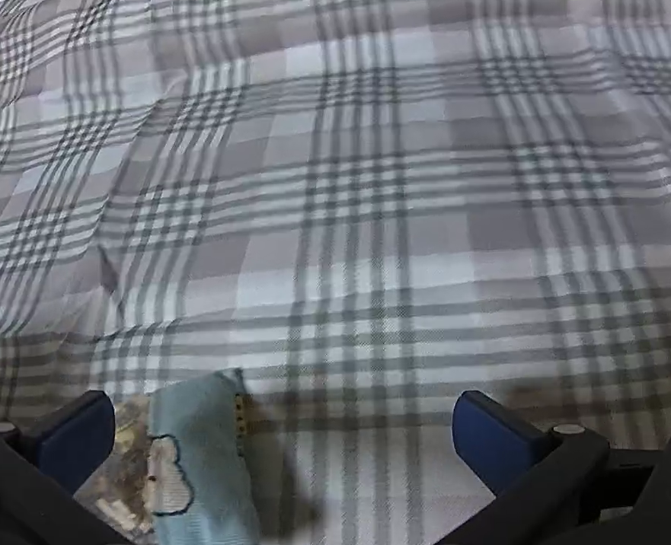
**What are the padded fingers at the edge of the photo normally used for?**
Gripping and picking up objects

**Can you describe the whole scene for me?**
A two-fingered gripper is open above a slightly wrinkled plaid cloth with grey and white checks. Near the left finger there is a light blue fabric item with a dark-outlined pale patch, next to something clear with beige and brown contents.

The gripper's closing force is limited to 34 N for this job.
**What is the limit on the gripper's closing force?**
34 N

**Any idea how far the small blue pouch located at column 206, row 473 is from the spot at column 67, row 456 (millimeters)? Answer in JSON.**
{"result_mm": 64}

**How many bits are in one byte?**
Eight bits

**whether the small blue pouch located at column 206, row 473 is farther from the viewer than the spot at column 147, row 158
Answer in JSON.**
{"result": false}

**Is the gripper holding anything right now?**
No, its two fingers are open and nothing is gripped between them.

